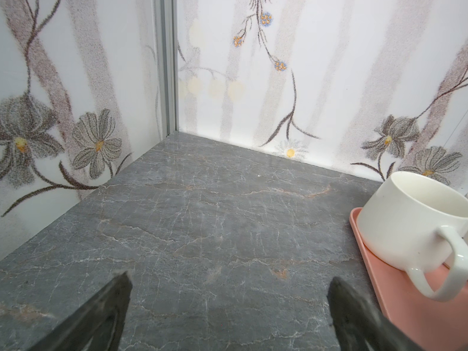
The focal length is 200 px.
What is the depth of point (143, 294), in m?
0.193
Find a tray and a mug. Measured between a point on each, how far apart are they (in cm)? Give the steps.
Tray: pixel (440, 325), depth: about 19.7 cm
Mug: pixel (414, 220), depth: about 21.1 cm
Offset in the image plane: about 9.6 cm
Depth offset = 21.1 - 19.7 = 1.4 cm
Straight-line distance = sqrt(offset in the image plane^2 + depth offset^2) = sqrt(9.6^2 + 1.4^2) = 9.7 cm
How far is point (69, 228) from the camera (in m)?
0.240
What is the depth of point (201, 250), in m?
0.239
